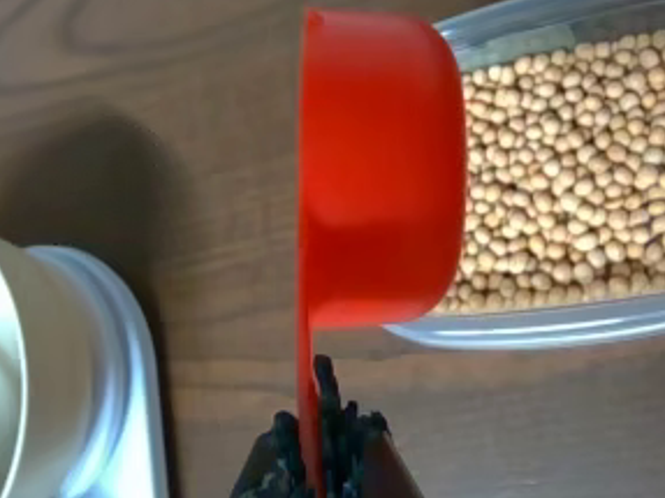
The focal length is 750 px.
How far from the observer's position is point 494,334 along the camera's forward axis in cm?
26.1

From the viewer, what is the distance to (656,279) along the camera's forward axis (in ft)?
0.850

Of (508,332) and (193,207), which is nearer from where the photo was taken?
(508,332)

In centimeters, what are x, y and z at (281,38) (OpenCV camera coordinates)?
(-2.7, -11.1, 39.1)

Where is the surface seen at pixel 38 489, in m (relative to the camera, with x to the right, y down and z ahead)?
(-0.128, 0.104, 0.324)

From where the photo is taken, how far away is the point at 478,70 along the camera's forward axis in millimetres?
291

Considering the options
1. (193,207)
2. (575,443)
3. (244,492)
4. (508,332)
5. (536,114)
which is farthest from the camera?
(193,207)

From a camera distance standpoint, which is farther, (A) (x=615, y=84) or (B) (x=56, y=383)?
(B) (x=56, y=383)

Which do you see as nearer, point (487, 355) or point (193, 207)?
point (487, 355)

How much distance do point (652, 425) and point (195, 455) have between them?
0.707ft

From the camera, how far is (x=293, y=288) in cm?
37.3

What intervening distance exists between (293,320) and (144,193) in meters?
0.118

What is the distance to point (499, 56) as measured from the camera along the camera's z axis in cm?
28.6

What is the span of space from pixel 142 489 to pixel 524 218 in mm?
230

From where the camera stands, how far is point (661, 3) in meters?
0.255

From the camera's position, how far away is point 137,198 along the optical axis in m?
0.418

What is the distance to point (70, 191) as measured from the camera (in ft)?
1.444

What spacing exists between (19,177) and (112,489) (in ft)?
0.666

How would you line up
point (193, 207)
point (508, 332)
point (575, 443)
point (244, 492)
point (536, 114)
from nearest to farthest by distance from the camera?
1. point (244, 492)
2. point (508, 332)
3. point (536, 114)
4. point (575, 443)
5. point (193, 207)

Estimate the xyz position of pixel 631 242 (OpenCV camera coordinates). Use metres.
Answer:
(0.102, -0.003, 0.263)

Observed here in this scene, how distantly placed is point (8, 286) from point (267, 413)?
0.448 feet

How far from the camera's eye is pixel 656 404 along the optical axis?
0.302 meters

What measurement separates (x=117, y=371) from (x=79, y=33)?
21.5 centimetres
